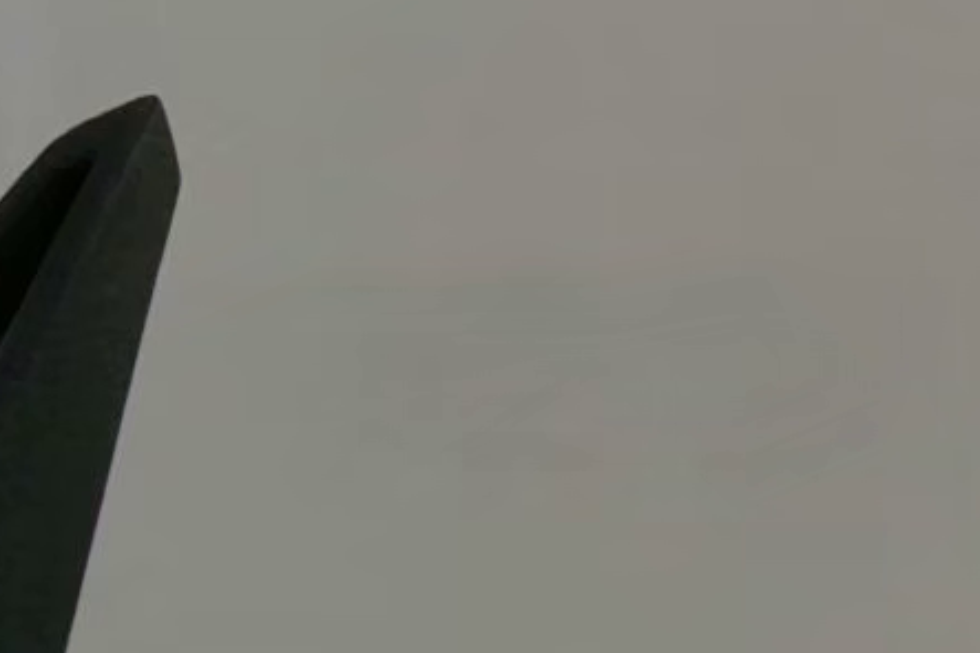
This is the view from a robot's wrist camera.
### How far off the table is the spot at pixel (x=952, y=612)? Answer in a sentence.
Measured up from the table, the spot at pixel (x=952, y=612) is at 0.0 centimeters.

